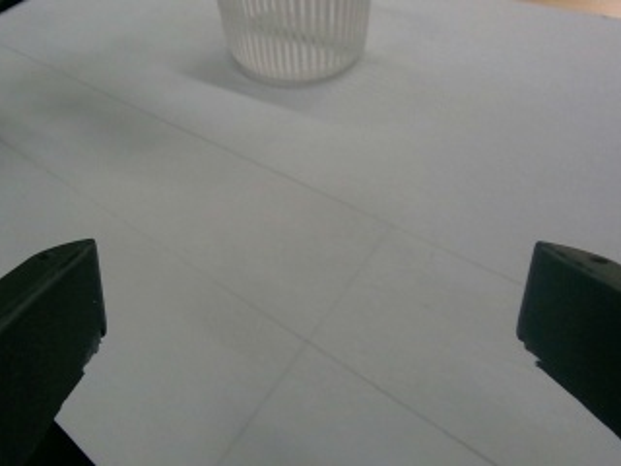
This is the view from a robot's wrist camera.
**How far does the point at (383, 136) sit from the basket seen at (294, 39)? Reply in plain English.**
103 mm

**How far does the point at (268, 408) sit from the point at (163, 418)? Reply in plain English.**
53 mm

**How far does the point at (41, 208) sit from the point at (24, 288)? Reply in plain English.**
275 mm

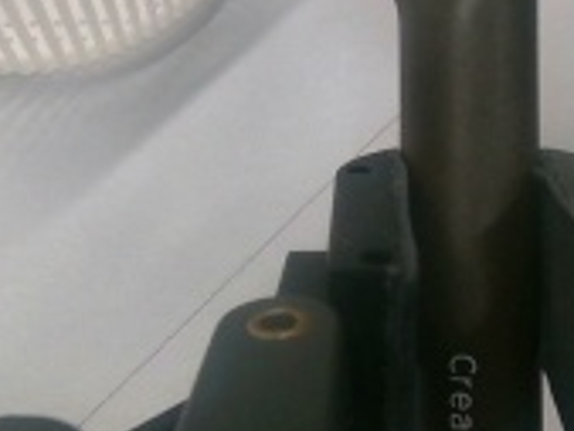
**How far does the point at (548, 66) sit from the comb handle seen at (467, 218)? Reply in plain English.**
199 mm

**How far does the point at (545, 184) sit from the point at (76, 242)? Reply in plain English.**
169 mm

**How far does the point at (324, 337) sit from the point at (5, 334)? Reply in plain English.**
166 mm

